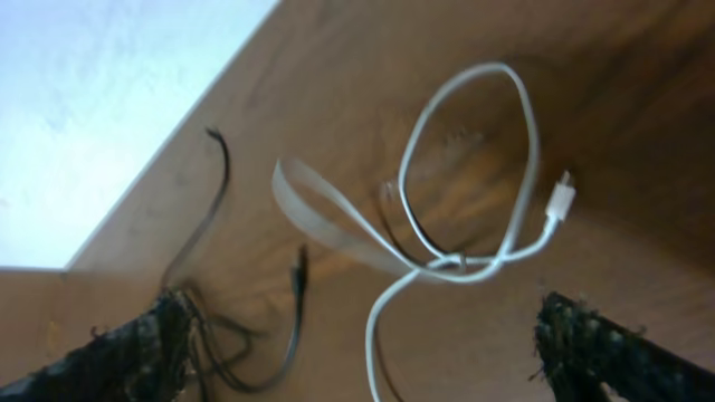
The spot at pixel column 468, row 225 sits 0.217 m from the camera.
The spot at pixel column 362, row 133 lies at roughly 0.294 m from the camera.
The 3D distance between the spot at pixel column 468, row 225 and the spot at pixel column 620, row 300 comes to 0.082 m.
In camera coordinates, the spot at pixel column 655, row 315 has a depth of 0.152 m.
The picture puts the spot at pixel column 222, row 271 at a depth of 0.402 m.
